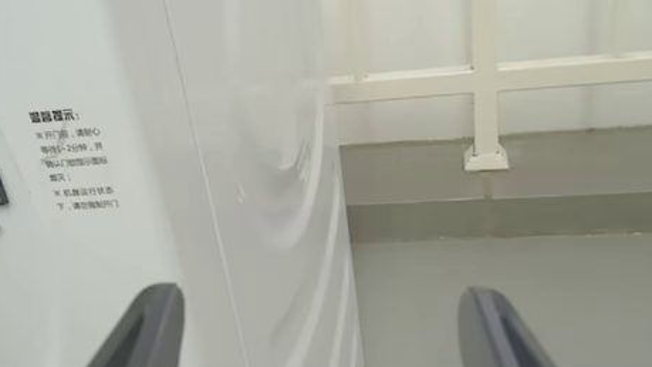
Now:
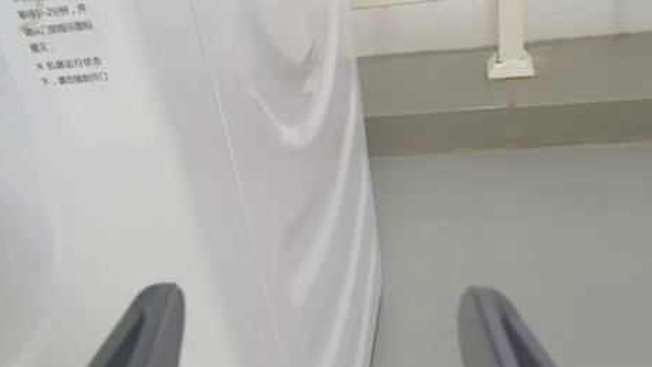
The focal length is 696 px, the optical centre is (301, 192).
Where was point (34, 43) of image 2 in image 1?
[54, 173]
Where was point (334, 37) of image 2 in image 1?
[320, 131]
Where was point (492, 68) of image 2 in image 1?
[468, 161]
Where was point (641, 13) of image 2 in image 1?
[608, 110]
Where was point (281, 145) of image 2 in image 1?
[270, 248]
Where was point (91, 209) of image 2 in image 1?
[94, 319]
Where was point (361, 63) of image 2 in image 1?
[344, 151]
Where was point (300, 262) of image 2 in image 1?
[284, 360]
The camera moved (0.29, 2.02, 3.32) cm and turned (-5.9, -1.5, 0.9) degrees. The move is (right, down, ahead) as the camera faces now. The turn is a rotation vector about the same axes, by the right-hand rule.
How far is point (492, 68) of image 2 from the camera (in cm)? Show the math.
In image 1: (468, 161)
Lens distortion: small
With the camera's turn undone = (468, 161) rotated by (5.9, 1.5, -0.9) degrees = (488, 85)
Parallax in y = 85 − 68 = 17 px
Pixels from centre = 85 − 192 = -107 px
Depth = (focal length × move down − pixels from centre × move ahead) / parallax = (696 × 2.02 − (-107) × 3.32) / 17 = (1405.92 − (-355.24)) / 17 = 1761.16 / 17 = 103.6 cm
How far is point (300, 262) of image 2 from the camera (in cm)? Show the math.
In image 1: (284, 360)
Lens distortion: small
With the camera's turn undone = (284, 360) rotated by (5.9, 1.5, -0.9) degrees = (304, 286)
Parallax in y = 286 − 262 = 24 px
Pixels from centre = 286 − 192 = 94 px
Depth = (focal length × move down − pixels from centre × move ahead) / parallax = (696 × 2.02 − 94 × 3.32) / 24 = (1405.92 − 312.08) / 24 = 1093.84 / 24 = 45.6 cm
